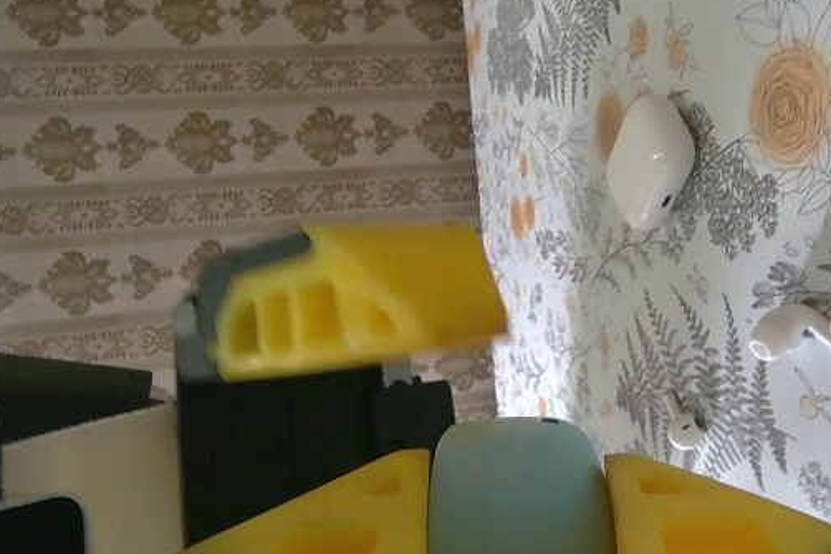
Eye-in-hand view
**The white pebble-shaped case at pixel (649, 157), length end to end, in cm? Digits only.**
6

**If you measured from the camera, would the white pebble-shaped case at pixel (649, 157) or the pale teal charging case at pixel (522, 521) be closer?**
pale teal charging case

